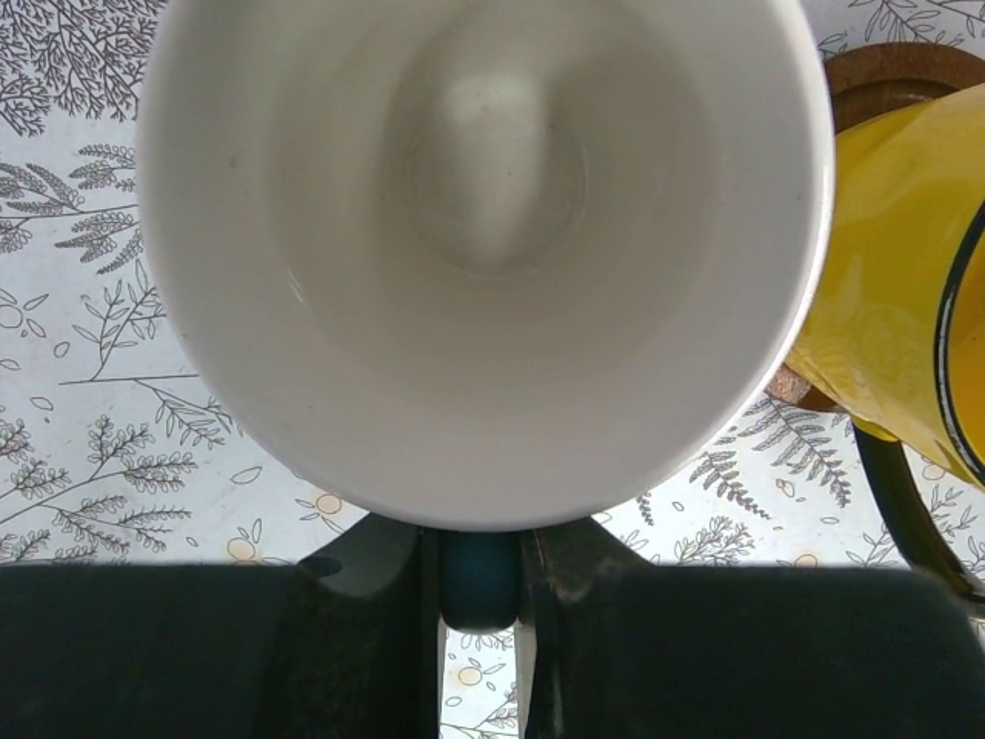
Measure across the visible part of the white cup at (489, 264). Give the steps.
Real size ≈ 8.6 cm
Endpoints: (151, 264), (819, 264)
Apparent size = 819 - 151 = 668 px
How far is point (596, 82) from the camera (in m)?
0.11
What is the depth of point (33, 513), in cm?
20.4
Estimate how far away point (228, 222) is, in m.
0.08
